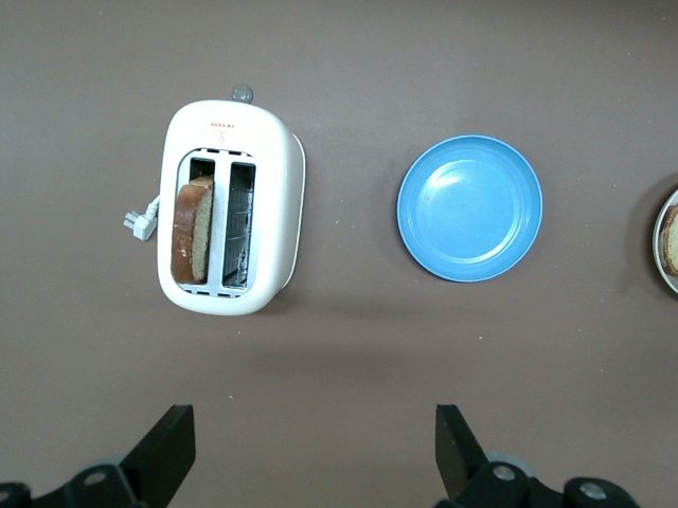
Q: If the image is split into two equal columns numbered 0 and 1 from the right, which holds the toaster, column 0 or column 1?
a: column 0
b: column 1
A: b
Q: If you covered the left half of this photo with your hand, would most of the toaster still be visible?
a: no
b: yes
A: a
